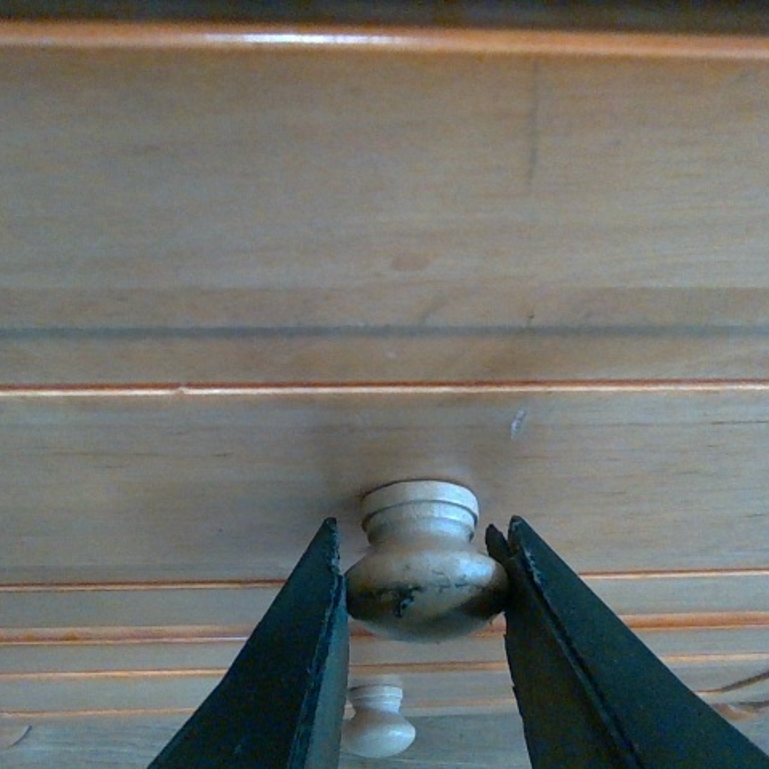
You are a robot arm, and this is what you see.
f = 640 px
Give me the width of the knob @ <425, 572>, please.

To grasp the knob @ <425, 572>, the gripper must open about 0.019m.

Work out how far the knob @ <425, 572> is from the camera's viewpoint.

From the viewpoint of this photo, the knob @ <425, 572> is 0.084m away.

